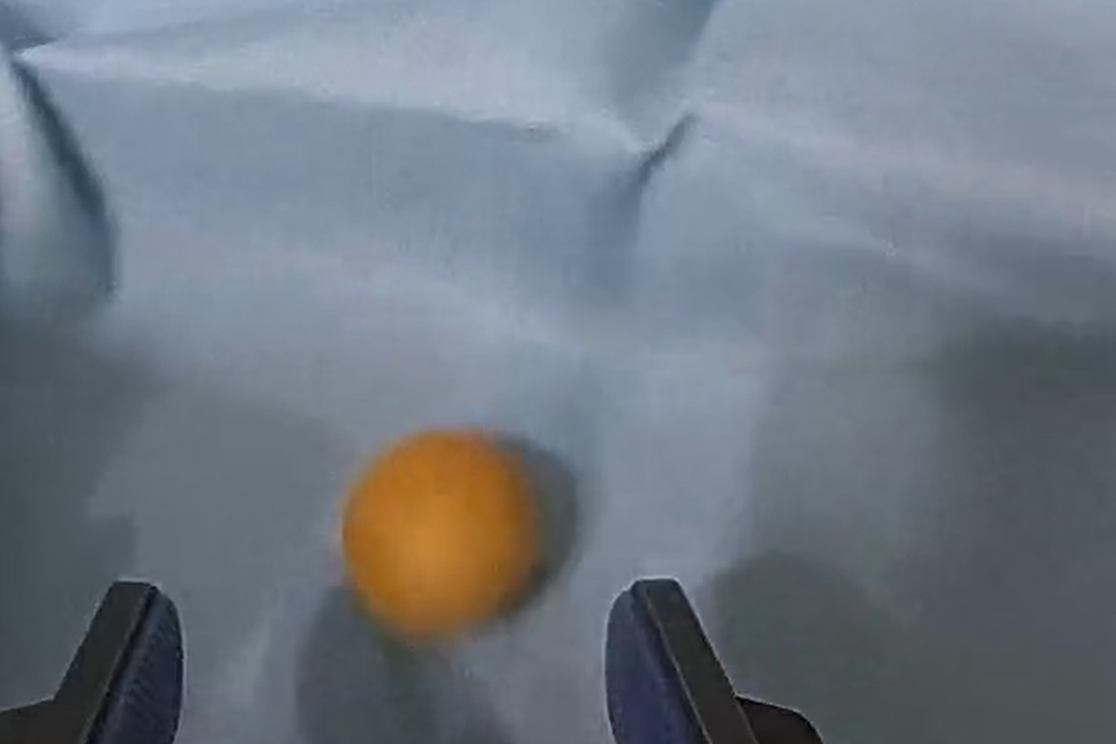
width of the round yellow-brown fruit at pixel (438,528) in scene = 25 mm.
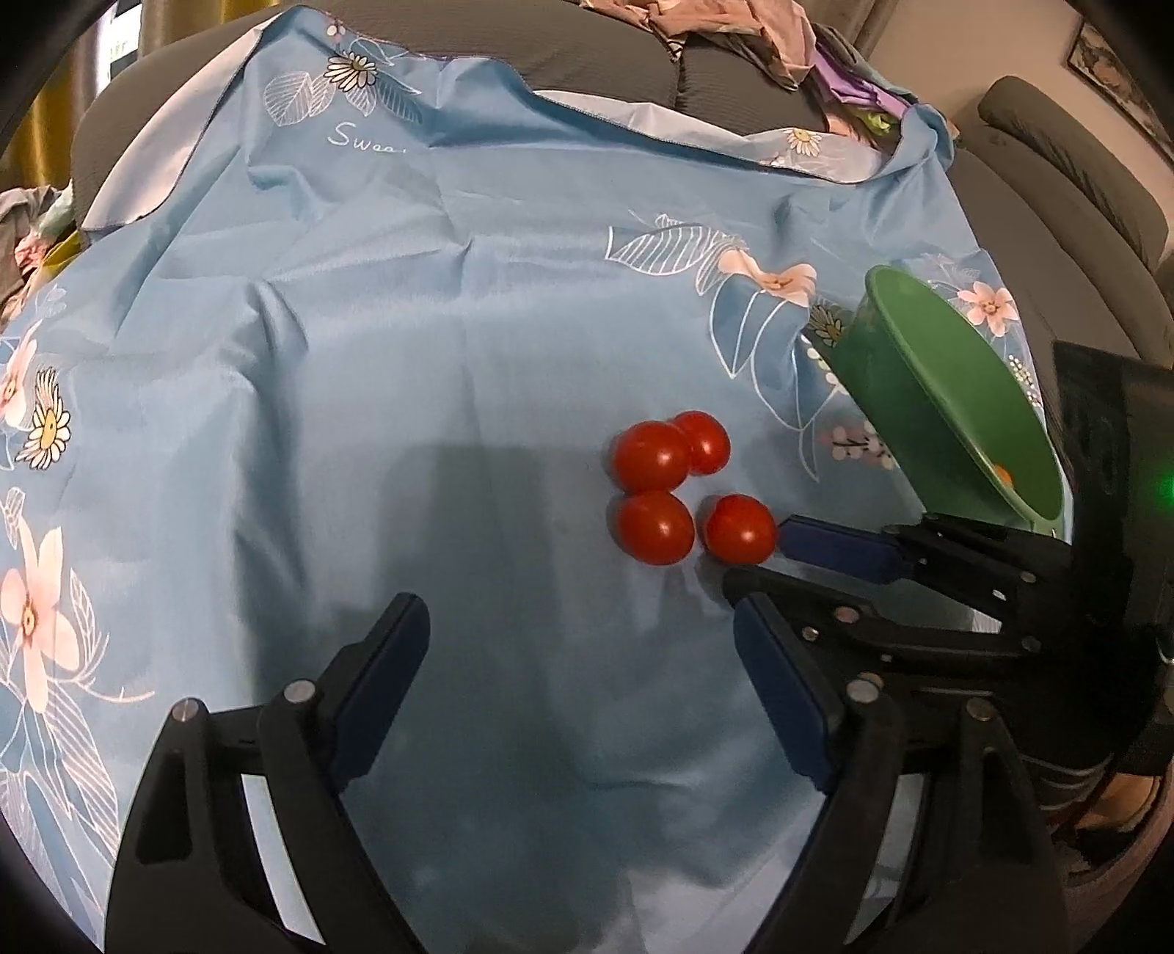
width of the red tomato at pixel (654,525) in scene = 27 mm.
